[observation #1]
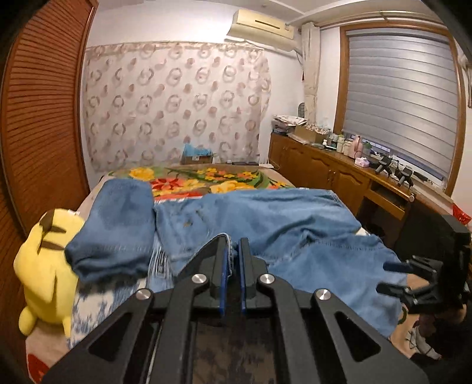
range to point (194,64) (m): 1.6
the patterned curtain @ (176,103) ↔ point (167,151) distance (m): 0.6
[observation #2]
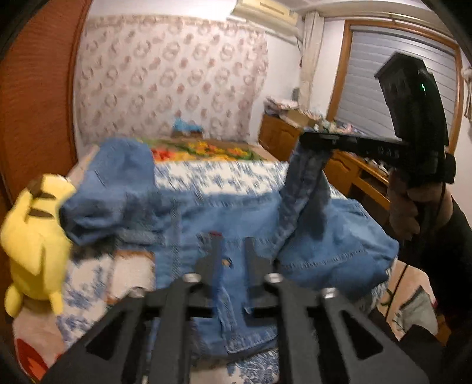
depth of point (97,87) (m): 1.2
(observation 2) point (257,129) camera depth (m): 2.4
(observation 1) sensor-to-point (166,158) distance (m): 2.0
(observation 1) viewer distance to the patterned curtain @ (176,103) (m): 1.8
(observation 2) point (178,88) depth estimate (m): 1.7
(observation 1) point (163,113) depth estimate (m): 1.8
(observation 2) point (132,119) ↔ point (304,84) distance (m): 2.1
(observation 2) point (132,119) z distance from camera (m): 1.7
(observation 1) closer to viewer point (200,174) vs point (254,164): point (200,174)
